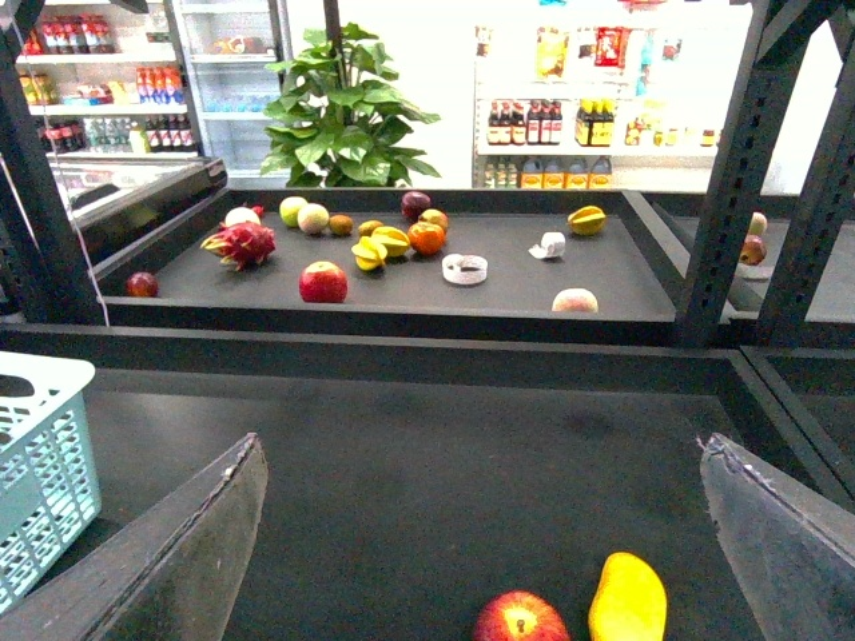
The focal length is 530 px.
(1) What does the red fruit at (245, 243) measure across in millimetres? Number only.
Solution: 91
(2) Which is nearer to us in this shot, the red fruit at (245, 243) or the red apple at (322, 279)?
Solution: red apple
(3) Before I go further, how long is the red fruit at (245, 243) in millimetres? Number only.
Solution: 140
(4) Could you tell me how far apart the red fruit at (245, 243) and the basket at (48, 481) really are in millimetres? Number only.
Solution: 770
